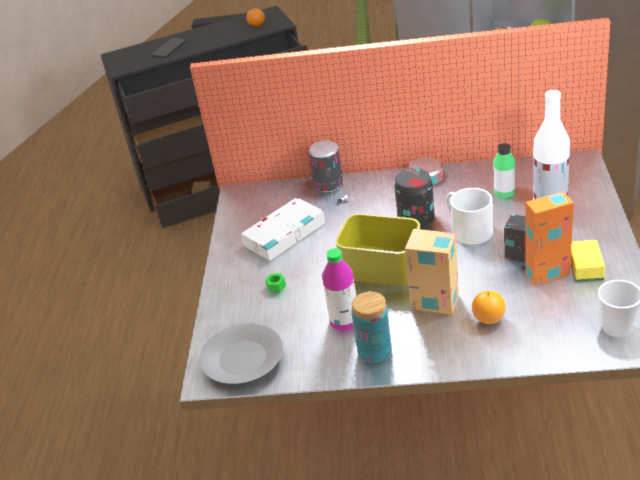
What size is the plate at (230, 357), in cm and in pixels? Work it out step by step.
Real size ≈ 16.9 cm
Opposite edges: (201, 367), (281, 340)
Size in pixels = √((281 - 201)² + (367 - 340)²) = 84 px
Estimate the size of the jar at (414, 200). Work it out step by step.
Real size ≈ 11.6 cm
Opposite edges: (412, 168), (416, 219)
Size in pixels = √((416 - 412)² + (219 - 168)²) = 51 px
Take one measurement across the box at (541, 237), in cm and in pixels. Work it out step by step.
Real size ≈ 9.3 cm
Opposite edges: (525, 237), (571, 239)
Size in pixels = √((571 - 525)² + (239 - 237)²) = 46 px
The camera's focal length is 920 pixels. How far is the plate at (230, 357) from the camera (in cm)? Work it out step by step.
Distance from the camera = focal length · real size / size in pixels = 920 · 16.9 / 84 = 185.1 cm
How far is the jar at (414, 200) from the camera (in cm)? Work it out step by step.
Distance from the camera = focal length · real size / size in pixels = 920 · 11.6 / 51 = 209.3 cm
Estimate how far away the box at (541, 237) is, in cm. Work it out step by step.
Distance from the camera = focal length · real size / size in pixels = 920 · 9.3 / 46 = 186.0 cm
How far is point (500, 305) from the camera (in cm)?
180.0
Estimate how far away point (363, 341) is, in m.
1.755
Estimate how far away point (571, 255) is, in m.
1.922
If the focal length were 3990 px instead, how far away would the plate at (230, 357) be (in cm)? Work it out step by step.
Distance from the camera = focal length · real size / size in pixels = 3990 · 16.9 / 84 = 802.8 cm
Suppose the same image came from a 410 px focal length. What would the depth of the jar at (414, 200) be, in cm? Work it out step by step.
Distance from the camera = focal length · real size / size in pixels = 410 · 11.6 / 51 = 93.3 cm
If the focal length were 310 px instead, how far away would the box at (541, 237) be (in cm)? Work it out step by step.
Distance from the camera = focal length · real size / size in pixels = 310 · 9.3 / 46 = 62.7 cm
